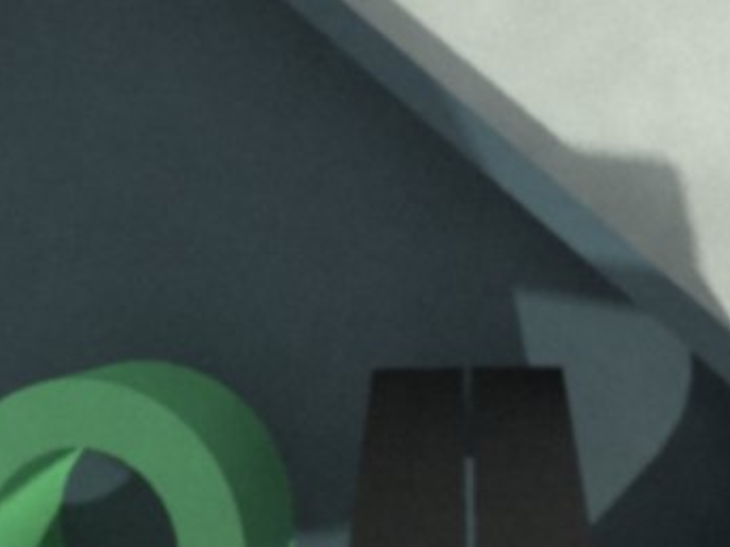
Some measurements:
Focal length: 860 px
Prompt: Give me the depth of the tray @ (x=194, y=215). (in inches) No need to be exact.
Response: 6

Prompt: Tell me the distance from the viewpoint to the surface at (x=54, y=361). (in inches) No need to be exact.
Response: 6

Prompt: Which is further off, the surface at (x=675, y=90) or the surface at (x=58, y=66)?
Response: surface at (x=58, y=66)

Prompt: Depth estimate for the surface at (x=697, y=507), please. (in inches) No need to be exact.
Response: 5

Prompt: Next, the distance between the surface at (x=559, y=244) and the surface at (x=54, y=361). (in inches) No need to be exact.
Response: 3

